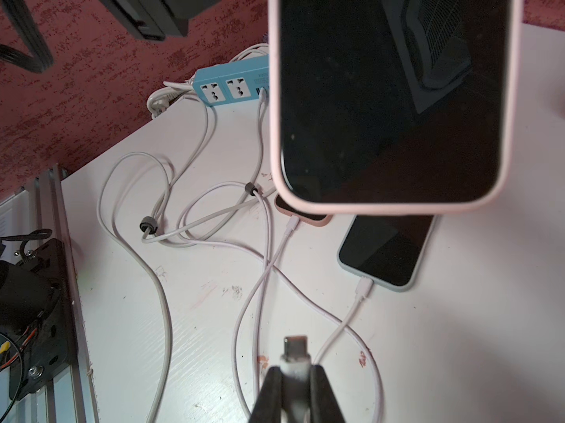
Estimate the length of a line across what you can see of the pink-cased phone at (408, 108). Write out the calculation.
Actual size ≈ 7.4 cm
Endpoints: (271, 108), (515, 108)
Size in pixels = 515 - 271 = 244 px
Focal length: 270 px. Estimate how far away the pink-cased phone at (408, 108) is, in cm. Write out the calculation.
Depth = focal length * actual size / size in pixels = 270 * 7.4 / 244 = 8.2 cm
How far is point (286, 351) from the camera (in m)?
0.093
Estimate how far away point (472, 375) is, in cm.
20.2
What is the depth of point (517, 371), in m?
0.197
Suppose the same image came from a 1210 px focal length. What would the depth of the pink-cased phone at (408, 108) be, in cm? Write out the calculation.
Depth = focal length * actual size / size in pixels = 1210 * 7.4 / 244 = 36.7 cm
